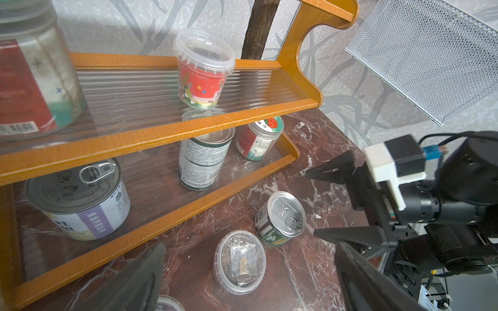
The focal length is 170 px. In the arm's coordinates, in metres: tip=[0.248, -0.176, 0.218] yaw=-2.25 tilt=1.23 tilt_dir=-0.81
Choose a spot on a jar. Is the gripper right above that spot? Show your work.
Jar: pixel (42, 99)
Where the gripper would land: (194, 295)
Offset right in the picture ≈ -0.155 m
Offset up in the picture ≈ 0.088 m
Picture right, in the arm's axes = (cos(yaw), sin(yaw)) = (cos(-2.25), sin(-2.25)) = (-0.628, -0.778)
Picture up, in the arm's axes = (-sin(yaw), cos(yaw)) = (0.778, -0.628)
Move = offset right · picture right + offset up · picture up = -0.155 · (-0.628, -0.778) + 0.088 · (0.778, -0.628) = (0.166, 0.065) m
Target = tip + move = (0.248, -0.176) + (0.166, 0.065) = (0.414, -0.111) m
Length of the move = √(0.166² + 0.065²) = 0.178 m
Lined up (within 0.02 m)? 0.178 ≥ 0.02, so no
